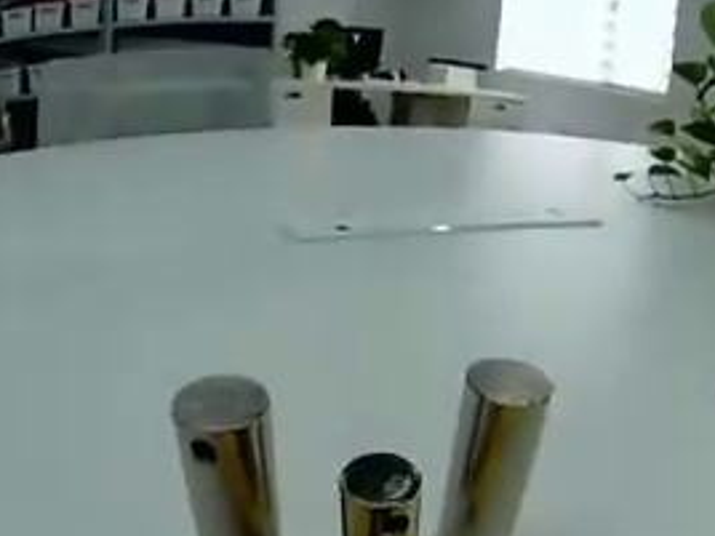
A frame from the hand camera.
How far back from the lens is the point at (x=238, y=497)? 10.3 centimeters
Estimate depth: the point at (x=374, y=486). 8.7 centimeters
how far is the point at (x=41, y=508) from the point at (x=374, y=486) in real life 12.4 centimeters
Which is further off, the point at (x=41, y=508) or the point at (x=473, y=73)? the point at (x=473, y=73)
